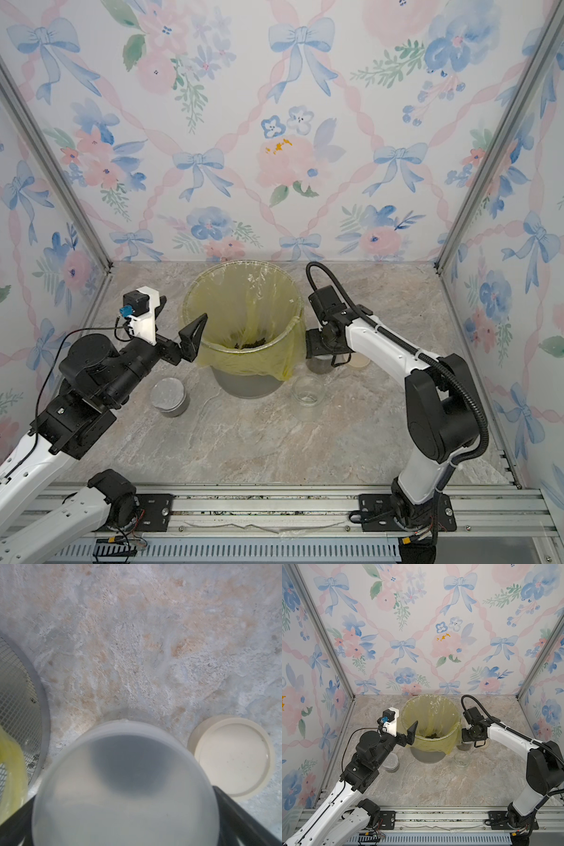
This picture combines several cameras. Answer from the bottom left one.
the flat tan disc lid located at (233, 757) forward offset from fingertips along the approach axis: 6 centimetres.
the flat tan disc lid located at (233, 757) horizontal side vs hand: Right.
